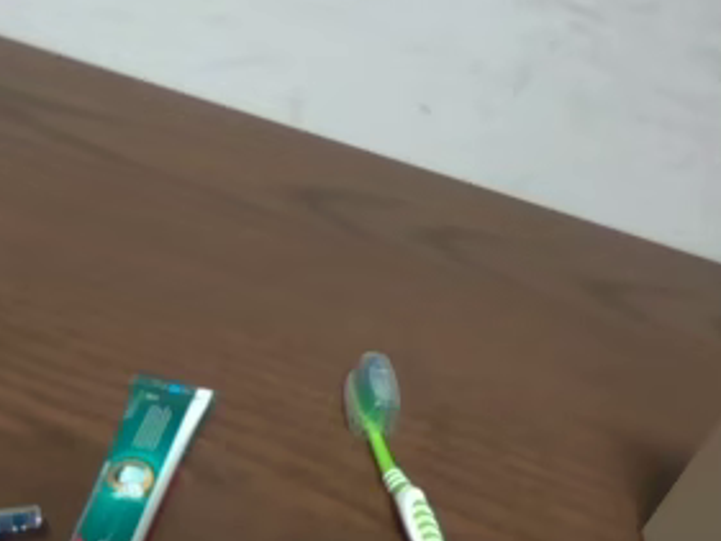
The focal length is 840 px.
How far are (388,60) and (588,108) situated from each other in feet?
0.48

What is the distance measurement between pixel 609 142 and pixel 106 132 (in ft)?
1.14

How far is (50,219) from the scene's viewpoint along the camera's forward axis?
437 mm

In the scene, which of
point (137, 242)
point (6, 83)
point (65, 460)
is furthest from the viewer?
point (6, 83)

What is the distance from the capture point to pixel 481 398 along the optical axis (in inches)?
16.00

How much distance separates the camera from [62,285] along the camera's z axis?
39.3cm

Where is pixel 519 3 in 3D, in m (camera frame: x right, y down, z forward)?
(0.107, -0.178, 0.559)

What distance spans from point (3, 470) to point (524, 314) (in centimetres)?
29.8

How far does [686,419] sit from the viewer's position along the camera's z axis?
0.44 metres

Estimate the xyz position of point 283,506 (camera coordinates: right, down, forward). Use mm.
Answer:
(-29, 90, 316)

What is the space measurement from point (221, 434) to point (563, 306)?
25.0 cm

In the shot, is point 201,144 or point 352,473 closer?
point 352,473

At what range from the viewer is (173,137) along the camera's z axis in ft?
1.81

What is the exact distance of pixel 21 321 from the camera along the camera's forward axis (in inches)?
14.35

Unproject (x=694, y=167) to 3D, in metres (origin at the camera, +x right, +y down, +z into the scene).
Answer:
(0.245, -0.075, 0.603)

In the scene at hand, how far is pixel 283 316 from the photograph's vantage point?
0.42m

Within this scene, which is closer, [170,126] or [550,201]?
[170,126]

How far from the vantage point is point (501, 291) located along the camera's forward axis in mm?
502

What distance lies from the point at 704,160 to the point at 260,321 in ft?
1.21

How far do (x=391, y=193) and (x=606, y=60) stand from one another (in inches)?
6.87

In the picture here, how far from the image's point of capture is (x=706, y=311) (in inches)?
21.84

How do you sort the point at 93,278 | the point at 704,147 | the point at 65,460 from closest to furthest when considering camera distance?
the point at 65,460, the point at 93,278, the point at 704,147

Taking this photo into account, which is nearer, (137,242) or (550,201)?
(137,242)
